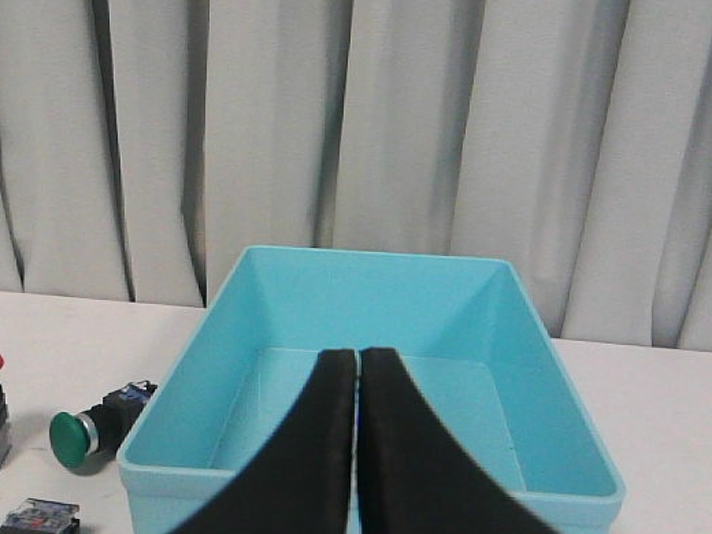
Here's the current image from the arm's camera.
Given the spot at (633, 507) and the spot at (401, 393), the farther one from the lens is the spot at (633, 507).
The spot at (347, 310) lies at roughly 61.3 centimeters from the camera.
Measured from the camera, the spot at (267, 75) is 58.0 centimeters away.
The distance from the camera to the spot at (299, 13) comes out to 56.5 centimeters.
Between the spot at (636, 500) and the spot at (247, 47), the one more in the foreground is the spot at (636, 500).
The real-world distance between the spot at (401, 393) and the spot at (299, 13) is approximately 52.6 centimeters.
